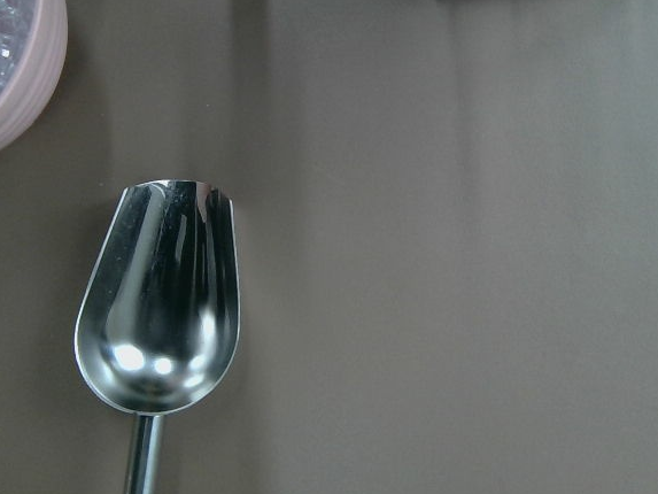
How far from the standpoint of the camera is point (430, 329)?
36.4 cm

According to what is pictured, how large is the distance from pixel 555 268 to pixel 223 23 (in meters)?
0.283

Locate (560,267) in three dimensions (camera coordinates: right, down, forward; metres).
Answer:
(0.159, 0.014, 0.365)

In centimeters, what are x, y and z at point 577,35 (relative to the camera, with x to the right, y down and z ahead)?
(17.2, -14.7, 36.7)

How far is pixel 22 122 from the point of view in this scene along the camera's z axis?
304mm

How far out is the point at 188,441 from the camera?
0.360m

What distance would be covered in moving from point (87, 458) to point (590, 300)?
35.9 cm

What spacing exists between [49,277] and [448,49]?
0.314 m

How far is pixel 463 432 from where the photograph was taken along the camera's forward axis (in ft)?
1.192

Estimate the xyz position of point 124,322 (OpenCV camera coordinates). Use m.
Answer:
(-0.127, 0.047, 0.329)

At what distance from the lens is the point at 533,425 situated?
1.195ft

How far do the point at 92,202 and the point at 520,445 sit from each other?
33.5 centimetres

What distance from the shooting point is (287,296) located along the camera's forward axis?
1.189 feet

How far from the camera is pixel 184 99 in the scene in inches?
14.26

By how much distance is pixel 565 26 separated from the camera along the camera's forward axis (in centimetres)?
36.7

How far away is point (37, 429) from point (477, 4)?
41.8cm

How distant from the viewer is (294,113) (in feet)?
1.193

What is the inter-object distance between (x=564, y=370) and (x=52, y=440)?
351mm
